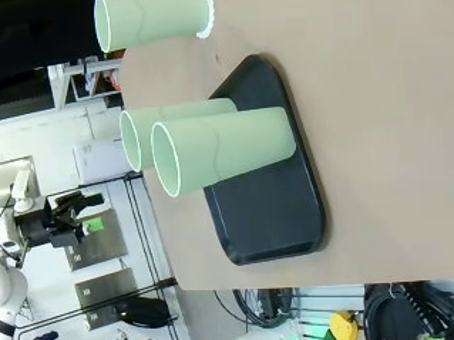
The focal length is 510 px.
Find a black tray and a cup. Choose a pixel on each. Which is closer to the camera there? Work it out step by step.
Black tray: pixel (268, 209), depth ~ 73.1 cm
Cup: pixel (198, 152), depth ~ 54.6 cm
Depths: 54.6 < 73.1
Answer: cup
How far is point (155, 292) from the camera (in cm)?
439.7
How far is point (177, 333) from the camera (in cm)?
446.0
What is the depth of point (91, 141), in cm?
442.1
